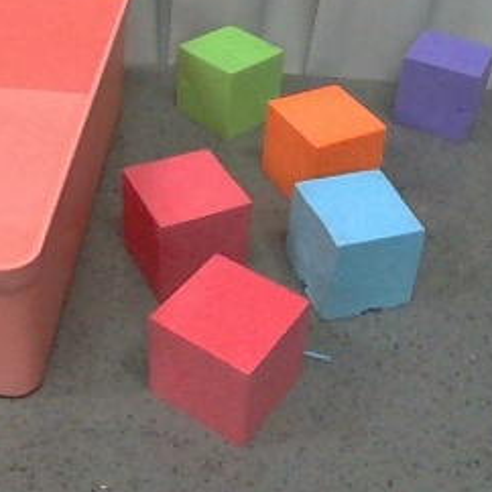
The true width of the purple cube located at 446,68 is 66 millimeters.
